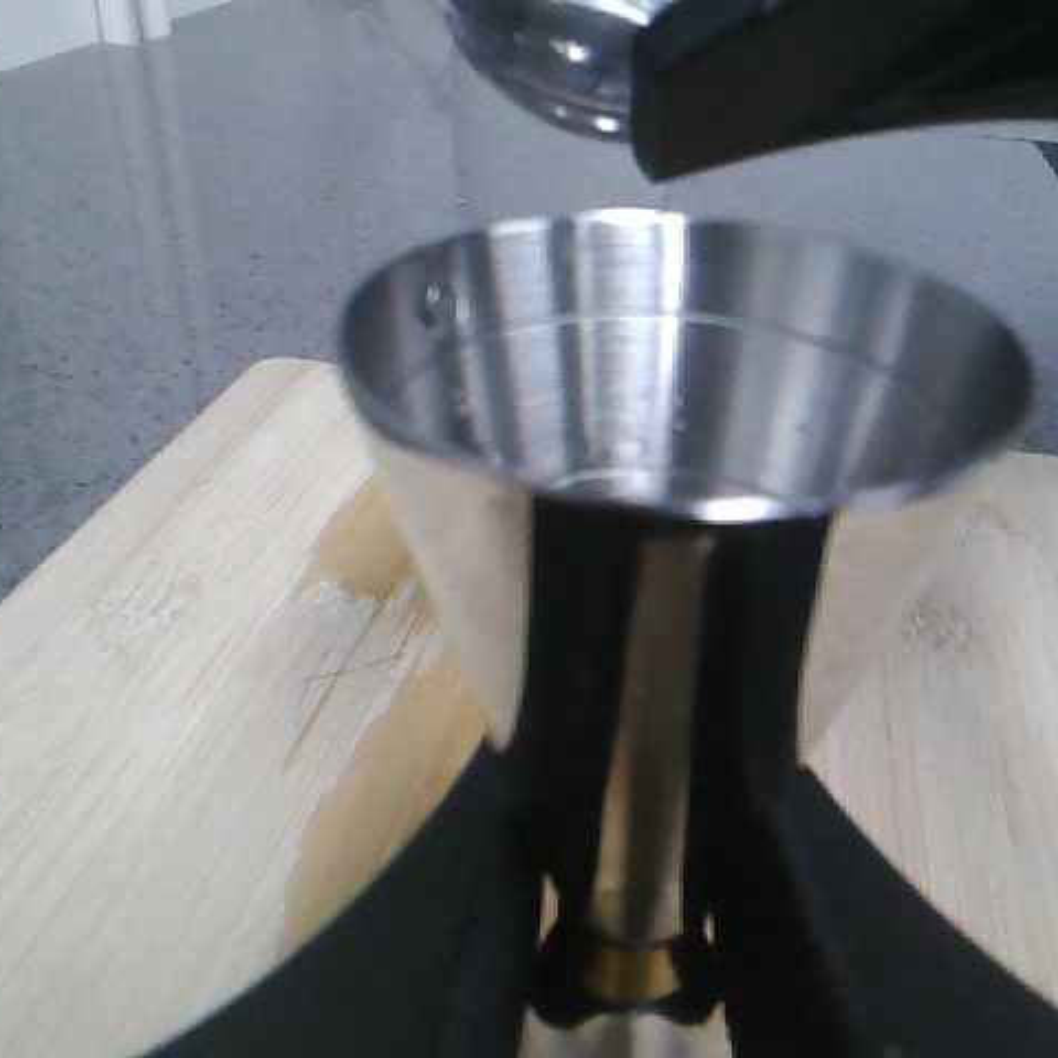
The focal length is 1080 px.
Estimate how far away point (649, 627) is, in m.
0.061
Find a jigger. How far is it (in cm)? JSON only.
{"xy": [684, 450], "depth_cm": 10.5}
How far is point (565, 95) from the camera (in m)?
0.125
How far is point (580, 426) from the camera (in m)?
0.102
